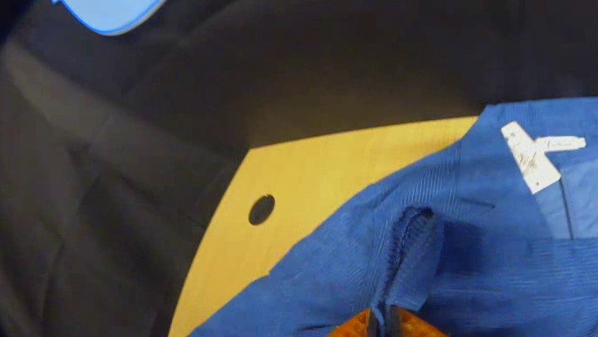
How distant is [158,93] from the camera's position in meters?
0.428

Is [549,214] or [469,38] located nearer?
[549,214]

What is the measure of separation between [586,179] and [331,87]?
0.287 m

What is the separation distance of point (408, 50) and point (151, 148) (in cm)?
53.8

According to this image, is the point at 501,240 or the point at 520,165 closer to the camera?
the point at 501,240

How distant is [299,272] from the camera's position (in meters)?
0.272

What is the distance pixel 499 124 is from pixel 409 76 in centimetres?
10.9

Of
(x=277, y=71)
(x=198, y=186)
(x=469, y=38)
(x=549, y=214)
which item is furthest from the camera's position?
(x=198, y=186)

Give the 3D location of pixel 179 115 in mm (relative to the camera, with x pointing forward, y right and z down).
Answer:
(478, -222, -110)

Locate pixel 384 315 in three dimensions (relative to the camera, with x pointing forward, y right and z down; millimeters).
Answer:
(120, 39, 83)

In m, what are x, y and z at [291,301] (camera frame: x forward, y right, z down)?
(0.258, -0.015, 0.148)

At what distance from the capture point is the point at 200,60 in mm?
329

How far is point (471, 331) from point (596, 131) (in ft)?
0.795

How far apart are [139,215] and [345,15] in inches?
27.02

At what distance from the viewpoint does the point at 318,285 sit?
0.820 ft

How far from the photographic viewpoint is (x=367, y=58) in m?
0.257

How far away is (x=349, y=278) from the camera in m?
0.233

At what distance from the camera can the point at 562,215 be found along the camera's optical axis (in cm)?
14.8

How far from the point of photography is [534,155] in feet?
0.630

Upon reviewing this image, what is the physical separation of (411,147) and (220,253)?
0.322m

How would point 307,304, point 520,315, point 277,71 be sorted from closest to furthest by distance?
point 520,315, point 307,304, point 277,71

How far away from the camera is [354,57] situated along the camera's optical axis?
261 millimetres

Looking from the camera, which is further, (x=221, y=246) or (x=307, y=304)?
(x=221, y=246)
